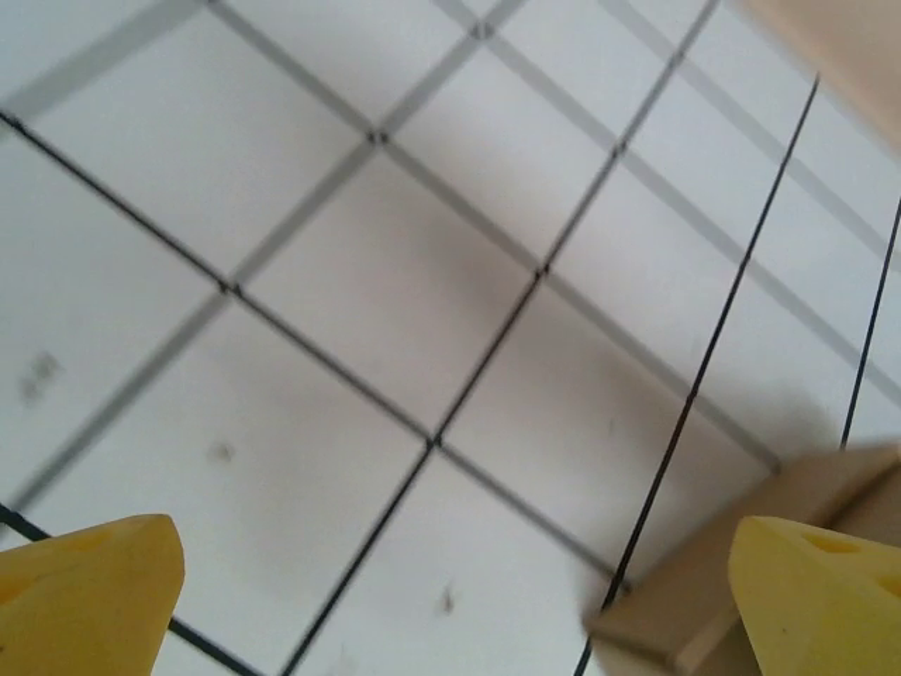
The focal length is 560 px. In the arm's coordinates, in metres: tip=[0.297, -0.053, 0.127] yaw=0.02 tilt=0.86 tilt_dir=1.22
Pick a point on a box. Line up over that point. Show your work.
Box: pixel (676, 620)
Spot straight below the gripper: (322, 535)
Error right in the picture ≈ 0.122 m
Error up in the picture ≈ -0.028 m
Picture right, in the arm's axes = (cos(yaw), sin(yaw)) = (cos(0.02), sin(0.02)) = (1.000, 0.020)
Picture up, in the arm's axes = (-sin(yaw), cos(yaw)) = (-0.020, 1.000)
Move = error right × picture right + error up × picture up = 0.122 × (1.000, 0.020) + (-0.028) × (-0.020, 1.000) = (0.123, -0.026) m
Target = tip + move = (0.297, -0.053) + (0.123, -0.026) = (0.420, -0.079) m
Distance to move = √(0.123² + (-0.026)²) = 0.126 m
Lined up before moving (within 0.02 m)? 0.126 ≥ 0.02, so no
